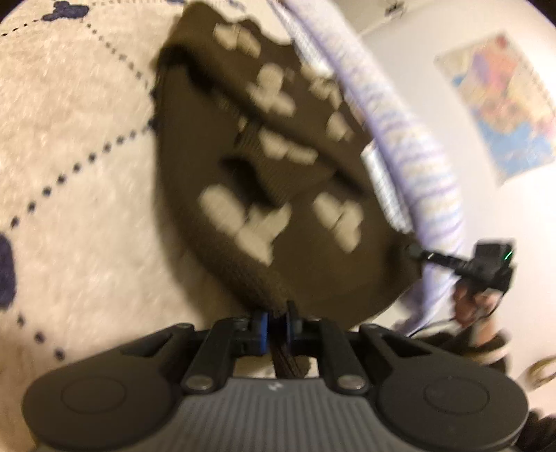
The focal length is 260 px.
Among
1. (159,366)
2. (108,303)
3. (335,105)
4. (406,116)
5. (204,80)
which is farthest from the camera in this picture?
(406,116)

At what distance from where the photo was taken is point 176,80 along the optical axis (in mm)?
185

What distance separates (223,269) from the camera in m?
0.153

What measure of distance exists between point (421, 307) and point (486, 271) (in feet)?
1.146

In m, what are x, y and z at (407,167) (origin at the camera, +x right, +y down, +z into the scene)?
(0.332, -0.196, 0.571)

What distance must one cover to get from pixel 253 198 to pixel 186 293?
0.103 m

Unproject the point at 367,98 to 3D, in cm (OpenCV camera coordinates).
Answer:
(25.4, -40.4, 59.9)

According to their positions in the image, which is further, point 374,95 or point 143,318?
point 374,95

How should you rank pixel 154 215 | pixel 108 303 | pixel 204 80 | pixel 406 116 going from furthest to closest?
pixel 406 116, pixel 204 80, pixel 154 215, pixel 108 303

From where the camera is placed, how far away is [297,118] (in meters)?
0.290

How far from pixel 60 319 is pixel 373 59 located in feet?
4.672

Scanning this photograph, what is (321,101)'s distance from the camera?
0.337 meters

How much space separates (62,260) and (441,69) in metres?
2.106

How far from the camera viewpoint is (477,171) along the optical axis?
1.247m

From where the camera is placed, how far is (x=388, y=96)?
592 mm

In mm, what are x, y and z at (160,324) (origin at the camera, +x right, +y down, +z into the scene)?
(-70, 48, 142)

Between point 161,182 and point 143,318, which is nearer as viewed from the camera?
point 143,318

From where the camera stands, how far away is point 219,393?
0.182ft

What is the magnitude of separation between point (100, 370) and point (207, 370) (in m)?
0.033

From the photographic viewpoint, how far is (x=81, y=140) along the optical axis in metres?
0.129

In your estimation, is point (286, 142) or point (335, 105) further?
point (335, 105)

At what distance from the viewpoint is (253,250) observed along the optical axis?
20.5 cm

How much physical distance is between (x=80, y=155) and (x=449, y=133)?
1889mm
